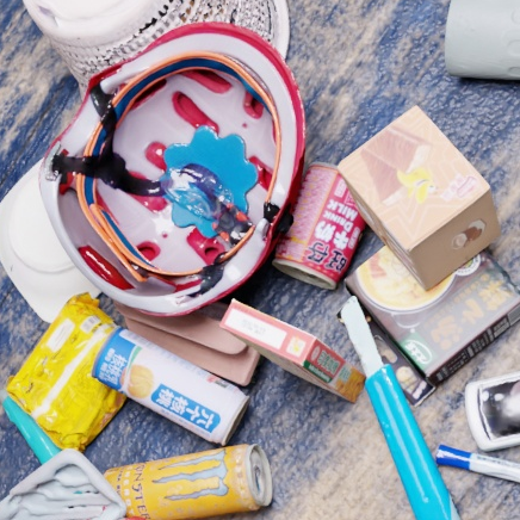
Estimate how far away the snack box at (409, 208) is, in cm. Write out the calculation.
Edges: (376, 133), (471, 259)
Physical size ~ 12.3 cm
Size in pixels = sqrt((471 - 376)**2 + (259 - 133)**2) = 158 px
Focal length ~ 1090 px
Distance = focal length * physical size / size in pixels = 1090 * 12.3 / 158 = 84.9 cm
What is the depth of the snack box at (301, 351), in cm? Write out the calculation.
Edges: (223, 314), (363, 384)
Physical size ~ 12.7 cm
Size in pixels = sqrt((363 - 223)**2 + (384 - 314)**2) = 157 px
Distance = focal length * physical size / size in pixels = 1090 * 12.7 / 157 = 88.2 cm
